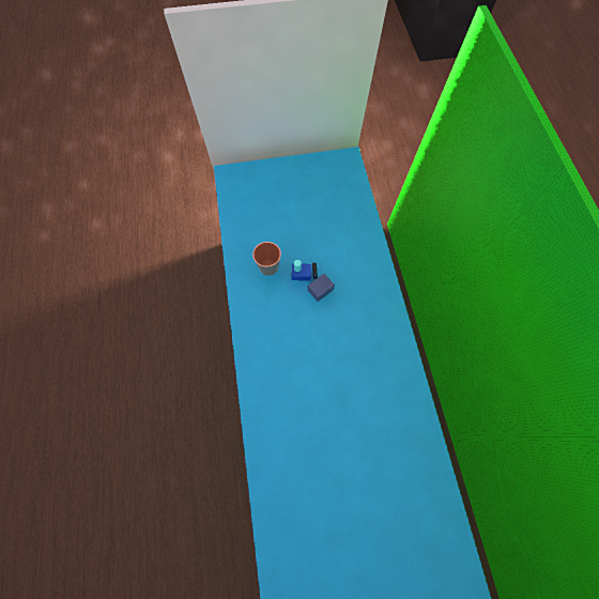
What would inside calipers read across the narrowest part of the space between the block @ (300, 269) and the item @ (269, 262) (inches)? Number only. 1.6
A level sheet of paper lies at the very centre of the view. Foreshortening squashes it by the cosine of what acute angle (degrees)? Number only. 21
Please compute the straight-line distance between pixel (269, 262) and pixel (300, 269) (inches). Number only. 4.6
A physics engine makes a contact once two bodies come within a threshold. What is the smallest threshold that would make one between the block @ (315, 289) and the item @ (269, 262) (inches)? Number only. 4.3
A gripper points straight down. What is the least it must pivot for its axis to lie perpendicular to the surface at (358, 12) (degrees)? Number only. 90
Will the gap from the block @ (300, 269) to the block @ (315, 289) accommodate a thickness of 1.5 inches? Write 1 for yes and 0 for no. 0
